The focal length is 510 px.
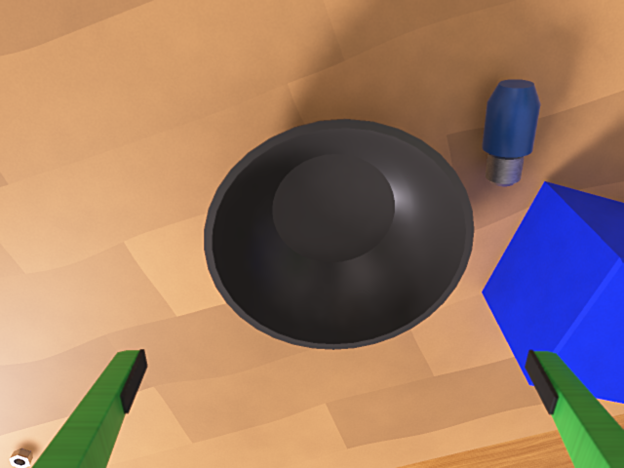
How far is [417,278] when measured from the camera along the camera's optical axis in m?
0.212

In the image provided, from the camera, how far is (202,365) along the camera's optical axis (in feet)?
0.859

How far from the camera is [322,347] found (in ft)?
0.699

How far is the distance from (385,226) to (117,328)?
0.137 metres

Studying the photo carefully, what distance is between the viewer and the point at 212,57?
7.27 inches

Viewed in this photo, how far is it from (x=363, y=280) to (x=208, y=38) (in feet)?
0.378

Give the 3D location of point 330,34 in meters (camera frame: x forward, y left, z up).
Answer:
(0.182, -0.006, 0.071)

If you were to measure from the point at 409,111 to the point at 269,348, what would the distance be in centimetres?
13.4

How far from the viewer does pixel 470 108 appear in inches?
7.77

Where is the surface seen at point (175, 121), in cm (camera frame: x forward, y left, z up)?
(19.6, 5.2, 4.3)

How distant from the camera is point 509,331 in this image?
213 millimetres

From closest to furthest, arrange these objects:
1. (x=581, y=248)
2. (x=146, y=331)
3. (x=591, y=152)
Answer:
1. (x=581, y=248)
2. (x=591, y=152)
3. (x=146, y=331)

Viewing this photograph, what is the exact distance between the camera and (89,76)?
187 mm

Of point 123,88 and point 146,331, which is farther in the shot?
point 146,331

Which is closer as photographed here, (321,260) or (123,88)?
(123,88)

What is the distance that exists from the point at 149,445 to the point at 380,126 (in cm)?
23.1

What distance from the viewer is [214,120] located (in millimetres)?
197
